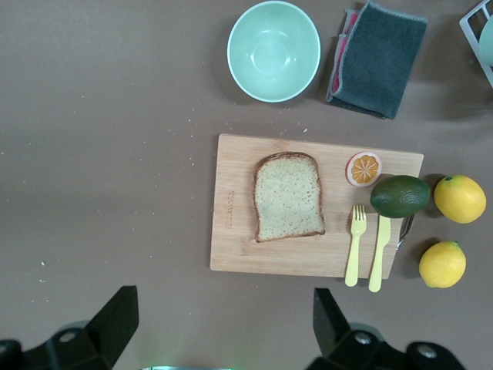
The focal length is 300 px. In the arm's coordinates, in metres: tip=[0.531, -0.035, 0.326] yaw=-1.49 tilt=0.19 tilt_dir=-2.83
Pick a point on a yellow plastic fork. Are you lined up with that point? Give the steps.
Yellow plastic fork: pixel (355, 245)
Going straight down, the gripper lands at: (230, 165)
Error right in the image: about 0.213 m
Error up in the image: about -0.147 m
Image right, in the arm's axes = (cos(yaw), sin(yaw)) = (cos(-1.49), sin(-1.49)) = (0.081, -0.997)
Image up, in the arm's axes = (-sin(yaw), cos(yaw)) = (0.997, 0.081)
Move = error right * image right + error up * image up = 0.213 * (0.081, -0.997) + (-0.147) * (0.997, 0.081) = (-0.129, -0.224) m
Goal = tip + move = (0.531, -0.035) + (-0.129, -0.224) = (0.402, -0.259) m
Length of the move = sqrt((-0.129)^2 + (-0.224)^2) = 0.258 m
Lined up (within 0.02 m)? 0.258 >= 0.02, so no
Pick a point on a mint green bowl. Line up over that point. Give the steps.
Mint green bowl: pixel (274, 52)
Going straight down, the gripper lands at: (230, 165)
Error right in the image: about 0.067 m
Error up in the image: about 0.162 m
Image right, in the arm's axes = (cos(yaw), sin(yaw)) = (cos(-1.49), sin(-1.49)) = (0.081, -0.997)
Image up, in the arm's axes = (-sin(yaw), cos(yaw)) = (0.997, 0.081)
Move = error right * image right + error up * image up = 0.067 * (0.081, -0.997) + 0.162 * (0.997, 0.081) = (0.167, -0.054) m
Goal = tip + move = (0.531, -0.035) + (0.167, -0.054) = (0.698, -0.089) m
Length of the move = sqrt(0.167^2 + (-0.054)^2) = 0.176 m
Lined up already (within 0.02 m)? 0.176 >= 0.02, so no
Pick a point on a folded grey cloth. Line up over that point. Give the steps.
Folded grey cloth: pixel (378, 58)
Going straight down, the gripper lands at: (230, 165)
Error right in the image: about 0.215 m
Error up in the image: about 0.152 m
Image right, in the arm's axes = (cos(yaw), sin(yaw)) = (cos(-1.49), sin(-1.49)) = (0.081, -0.997)
Image up, in the arm's axes = (-sin(yaw), cos(yaw)) = (0.997, 0.081)
Move = error right * image right + error up * image up = 0.215 * (0.081, -0.997) + 0.152 * (0.997, 0.081) = (0.169, -0.202) m
Goal = tip + move = (0.531, -0.035) + (0.169, -0.202) = (0.700, -0.237) m
Length of the move = sqrt(0.169^2 + (-0.202)^2) = 0.263 m
Lined up already (within 0.02 m)? 0.263 >= 0.02, so no
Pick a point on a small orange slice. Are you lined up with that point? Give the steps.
Small orange slice: pixel (363, 167)
Going straight down, the gripper lands at: (230, 165)
Error right in the image: about 0.210 m
Error up in the image: about -0.007 m
Image right, in the arm's axes = (cos(yaw), sin(yaw)) = (cos(-1.49), sin(-1.49)) = (0.081, -0.997)
Image up, in the arm's axes = (-sin(yaw), cos(yaw)) = (0.997, 0.081)
Move = error right * image right + error up * image up = 0.210 * (0.081, -0.997) + (-0.007) * (0.997, 0.081) = (0.010, -0.210) m
Goal = tip + move = (0.531, -0.035) + (0.010, -0.210) = (0.541, -0.245) m
Length of the move = sqrt(0.010^2 + (-0.210)^2) = 0.210 m
Lined up (within 0.02 m)? 0.210 >= 0.02, so no
